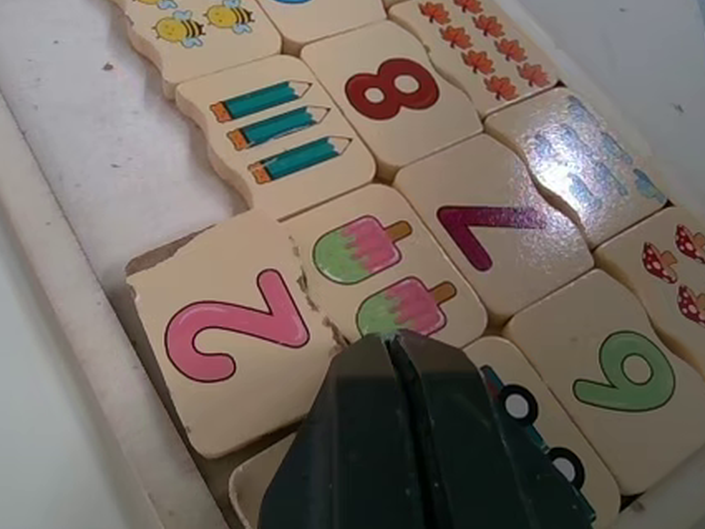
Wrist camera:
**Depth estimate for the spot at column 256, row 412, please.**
9.9 centimeters

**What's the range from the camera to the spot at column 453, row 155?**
13.4 centimeters

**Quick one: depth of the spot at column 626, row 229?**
13.5 centimeters

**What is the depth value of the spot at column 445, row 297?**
11.7 centimeters

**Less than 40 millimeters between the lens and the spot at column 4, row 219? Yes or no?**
no

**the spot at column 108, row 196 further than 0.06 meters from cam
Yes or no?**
yes

